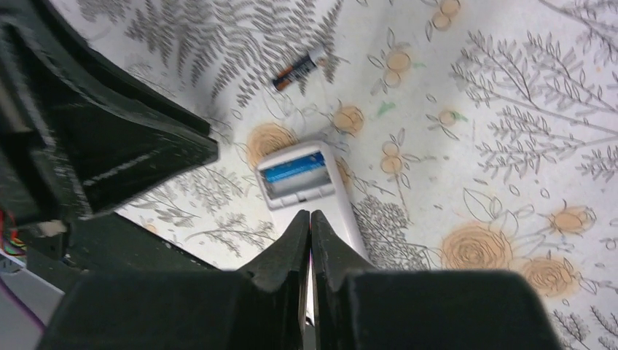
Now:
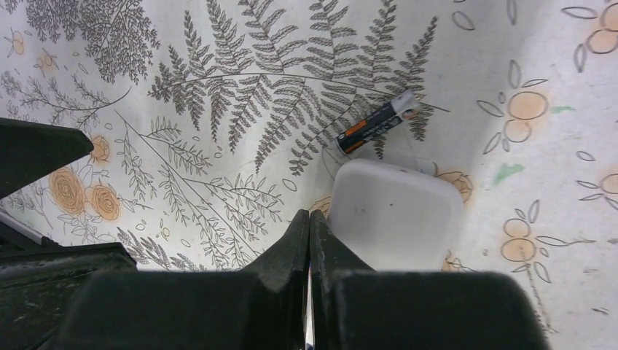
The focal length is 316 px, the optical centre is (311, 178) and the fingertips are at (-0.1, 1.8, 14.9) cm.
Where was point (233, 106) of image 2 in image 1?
[195, 49]
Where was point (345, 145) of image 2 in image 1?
[277, 82]
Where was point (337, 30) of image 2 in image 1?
out of view
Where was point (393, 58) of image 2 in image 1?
[314, 21]
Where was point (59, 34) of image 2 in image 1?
out of view
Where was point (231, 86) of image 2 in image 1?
[194, 32]
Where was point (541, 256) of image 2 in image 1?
[405, 169]
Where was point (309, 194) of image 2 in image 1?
[251, 122]
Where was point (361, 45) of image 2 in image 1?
[292, 9]
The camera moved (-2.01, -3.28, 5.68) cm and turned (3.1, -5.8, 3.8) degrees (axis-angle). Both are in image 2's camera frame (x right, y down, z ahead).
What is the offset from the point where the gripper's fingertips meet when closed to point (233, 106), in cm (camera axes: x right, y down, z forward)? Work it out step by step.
In image 1: (195, 49)
Lens distortion: small
Corrected for the turn = (195, 49) rotated by (-3.1, 5.8, -3.8) degrees = (225, 79)
Parallax in y = 79 - 106 = -27 px
Pixels from centre = 79 - 178 = -99 px
Depth = (focal length * move down - pixels from centre * move ahead) / parallax = (316 * (-3.28) - (-99) * 5.68) / (-27) = (-1036.48 - (-562.32)) / (-27) = -474.16 / (-27) = 17.6 cm
Right of the camera = (x - centre x) * depth / focal length = (233 - 311) * 17.6 / 316 = -4.3 cm
Down from the camera = (y - centre y) * depth / focal length = (106 - 178) * 17.6 / 316 = -4.0 cm
Offset = (right, down, depth) - fingertips = (-4.3, -4.0, 17.6) - (-0.1, 1.8, 14.9) = (-4.2, -5.8, 2.7) cm
Between the fingers? no
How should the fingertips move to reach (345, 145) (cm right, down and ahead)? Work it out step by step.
In image 1: (277, 82)
Lens distortion: small
Corrected for the turn = (277, 82) rotated by (-3.1, 5.8, -3.8) degrees = (304, 102)
Parallax in y = 102 - 145 = -43 px
Pixels from centre = 102 - 178 = -76 px
Depth = (focal length * move down - pixels from centre * move ahead) / parallax = (316 * (-3.28) - (-76) * 5.68) / (-43) = (-1036.48 - (-431.68)) / (-43) = -604.8 / (-43) = 14.1 cm
Right of the camera = (x - centre x) * depth / focal length = (345 - 311) * 14.1 / 316 = 1.5 cm
Down from the camera = (y - centre y) * depth / focal length = (145 - 178) * 14.1 / 316 = -1.5 cm
Offset = (right, down, depth) - fingertips = (1.5, -1.5, 14.1) - (-0.1, 1.8, 14.9) = (1.6, -3.3, -0.8) cm
Between the fingers? no
